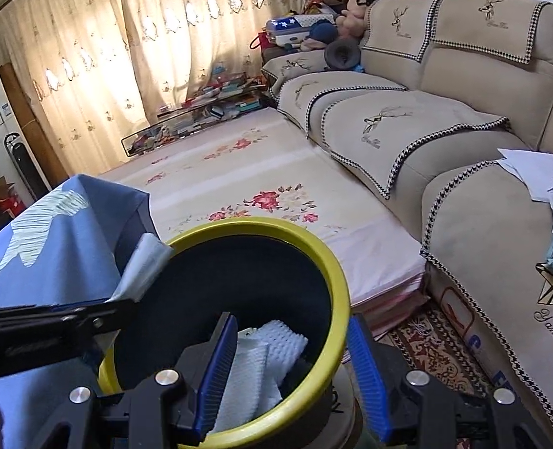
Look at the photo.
Operator: How far is the surface at (466, 351) from me, looking through this camera? Measure in m. Answer in a sentence.
Robot: The surface at (466, 351) has a depth from the camera of 0.720 m.
Operator: Nearer to camera: the surface at (376, 24), or the surface at (506, 295)? Answer in a sentence.
Robot: Comparing the surface at (376, 24) and the surface at (506, 295), the smaller distance from the camera belongs to the surface at (506, 295).
Operator: Is the surface at (427, 367) more than 0.5 m from where the picture was taken? Answer yes or no.
Robot: yes
Operator: How far back from the lens is the surface at (194, 112)? Measure in m. Answer in a sentence.
Robot: Relative to the camera, the surface at (194, 112) sits at a depth of 2.396 m.
Operator: What's the z-distance of the surface at (275, 381) from the camera? Measure in m. Answer in a sentence.
Robot: Looking through the camera, the surface at (275, 381) is about 0.280 m away.
Operator: What's the camera depth reading for the surface at (465, 56)? Measure in m. Use a full sentence.
Robot: The distance from the camera to the surface at (465, 56) comes out to 0.964 m.
